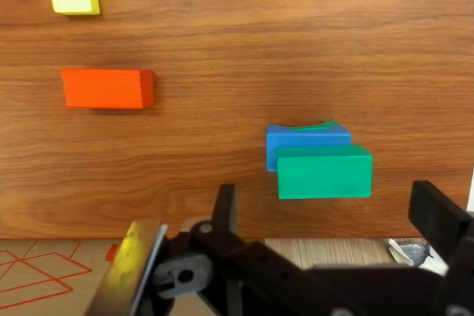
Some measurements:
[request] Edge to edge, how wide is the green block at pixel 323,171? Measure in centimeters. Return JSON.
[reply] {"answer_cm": 4}
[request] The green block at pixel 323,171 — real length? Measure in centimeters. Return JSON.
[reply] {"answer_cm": 6}
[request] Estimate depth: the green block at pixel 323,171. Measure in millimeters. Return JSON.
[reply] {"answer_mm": 210}
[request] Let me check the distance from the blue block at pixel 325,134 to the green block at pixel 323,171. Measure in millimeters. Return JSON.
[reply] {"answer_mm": 32}
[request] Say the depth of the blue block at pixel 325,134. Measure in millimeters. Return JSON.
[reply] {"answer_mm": 228}
